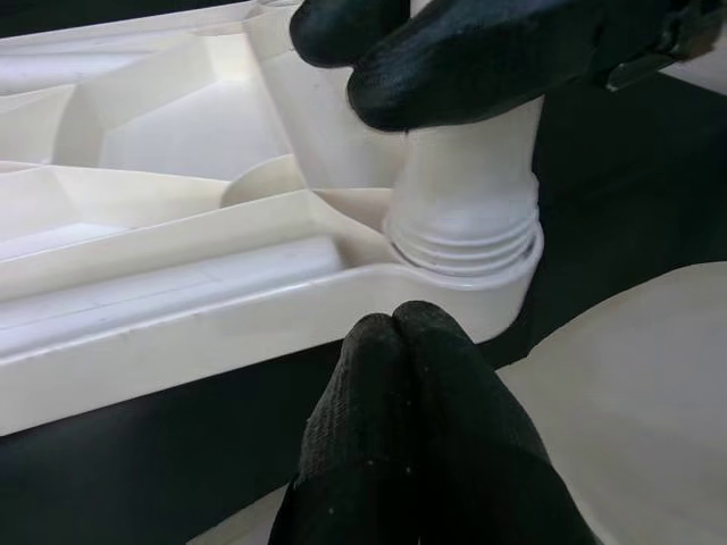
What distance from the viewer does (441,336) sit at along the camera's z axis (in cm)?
7.9

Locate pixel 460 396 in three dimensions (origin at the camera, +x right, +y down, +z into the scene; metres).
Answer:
(0.012, 0.017, 0.065)

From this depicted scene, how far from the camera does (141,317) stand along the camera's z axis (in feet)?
0.473

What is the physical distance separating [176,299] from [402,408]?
0.346 ft

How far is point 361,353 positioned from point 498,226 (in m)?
0.095

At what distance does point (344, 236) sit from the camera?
0.561 feet

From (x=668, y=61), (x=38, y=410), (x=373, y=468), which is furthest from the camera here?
(x=38, y=410)

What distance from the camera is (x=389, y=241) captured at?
0.167 meters

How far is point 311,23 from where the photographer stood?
0.373ft

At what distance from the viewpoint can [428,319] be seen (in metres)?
0.087

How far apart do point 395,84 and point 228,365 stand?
0.125 meters

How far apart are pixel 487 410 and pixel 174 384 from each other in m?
0.132

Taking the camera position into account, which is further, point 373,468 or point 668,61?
point 668,61

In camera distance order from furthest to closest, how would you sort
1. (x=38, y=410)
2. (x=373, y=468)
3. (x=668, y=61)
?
(x=38, y=410)
(x=668, y=61)
(x=373, y=468)

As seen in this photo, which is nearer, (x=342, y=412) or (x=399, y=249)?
(x=342, y=412)

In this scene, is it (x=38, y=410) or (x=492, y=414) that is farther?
(x=38, y=410)

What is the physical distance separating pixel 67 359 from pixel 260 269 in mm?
65

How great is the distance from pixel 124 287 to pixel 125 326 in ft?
0.051

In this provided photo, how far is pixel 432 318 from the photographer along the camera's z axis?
88mm

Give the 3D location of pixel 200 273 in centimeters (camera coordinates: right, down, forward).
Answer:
(-5.6, 0.0, 15.3)

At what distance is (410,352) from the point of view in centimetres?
7.8

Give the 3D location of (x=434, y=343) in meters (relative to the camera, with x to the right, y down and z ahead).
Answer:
(0.010, 0.012, 0.077)

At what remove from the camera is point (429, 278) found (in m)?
0.161
